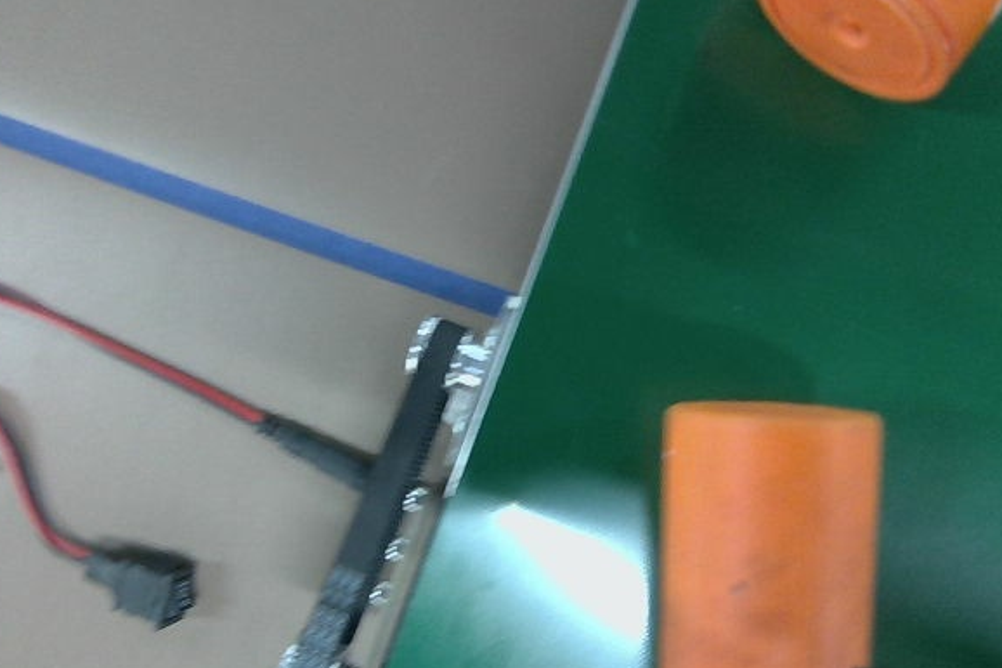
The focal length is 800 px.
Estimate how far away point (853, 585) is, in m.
0.18
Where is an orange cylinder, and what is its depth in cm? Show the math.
Position in the image: (768, 483)
Opposite edges: (661, 595), (872, 606)
Apparent span = √((872 - 661)² + (606 - 595)²) = 211 px
Physical span ≈ 4.8 cm
Distance = focal length × physical span / apparent span = 800 × 4.8 / 211 = 18.2 cm
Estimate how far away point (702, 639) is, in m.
0.18
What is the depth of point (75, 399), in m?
0.29
